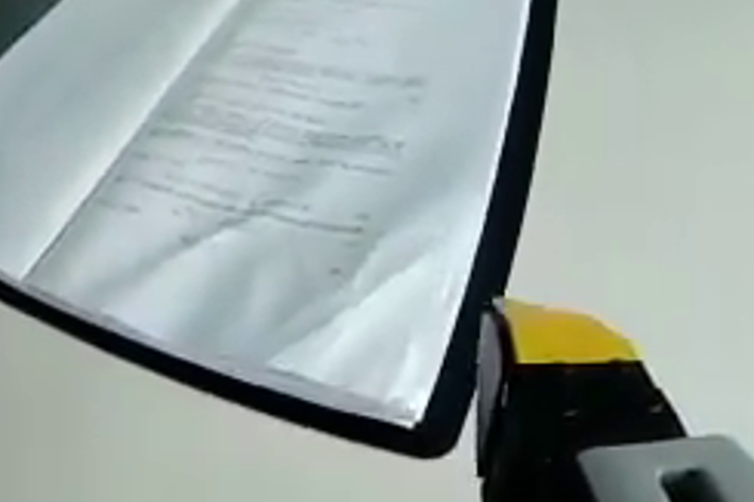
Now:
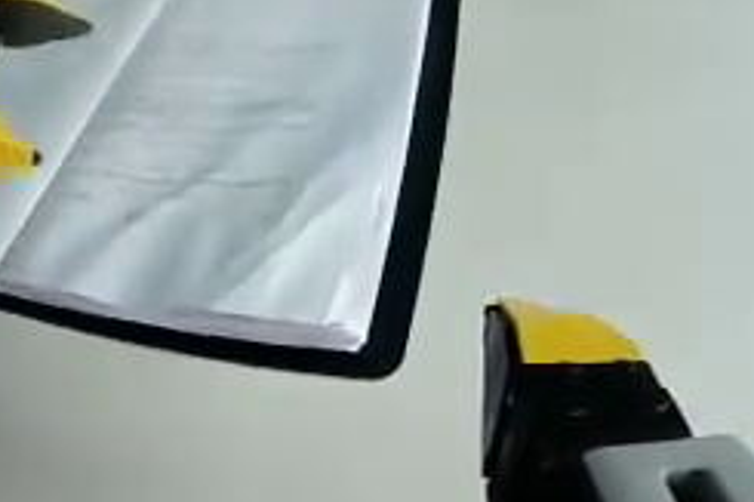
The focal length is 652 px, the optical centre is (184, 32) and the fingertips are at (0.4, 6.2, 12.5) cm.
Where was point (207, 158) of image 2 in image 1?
[273, 188]
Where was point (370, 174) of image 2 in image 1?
[448, 236]
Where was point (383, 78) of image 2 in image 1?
[468, 129]
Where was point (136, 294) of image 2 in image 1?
[185, 330]
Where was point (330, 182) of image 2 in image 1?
[406, 240]
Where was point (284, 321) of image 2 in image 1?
[344, 389]
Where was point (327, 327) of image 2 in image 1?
[388, 402]
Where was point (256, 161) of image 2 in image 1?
[327, 201]
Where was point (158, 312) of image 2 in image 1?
[207, 354]
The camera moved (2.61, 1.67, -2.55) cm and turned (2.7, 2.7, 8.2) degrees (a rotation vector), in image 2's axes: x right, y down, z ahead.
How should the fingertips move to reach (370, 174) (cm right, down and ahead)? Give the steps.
In image 1: (448, 236)
Lens distortion: too large to triangulate
Estimated depth ~ 25.0 cm
Right of the camera ~ 7.5 cm
Down from the camera ~ 5.7 cm
From the fingertips = (right, down, depth) - fingertips = (7.5, 5.7, 25.0) - (0.4, 6.2, 12.5) = (7.1, -0.5, 12.5) cm
Between the fingers? no
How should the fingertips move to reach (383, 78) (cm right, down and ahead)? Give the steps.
In image 1: (468, 129)
Lens distortion: too large to triangulate
Estimated depth ~ 29.8 cm
Right of the camera ~ 9.4 cm
Down from the camera ~ 2.2 cm
From the fingertips = (right, down, depth) - fingertips = (9.4, 2.2, 29.8) - (0.4, 6.2, 12.5) = (9.0, -4.0, 17.3) cm
Between the fingers? no
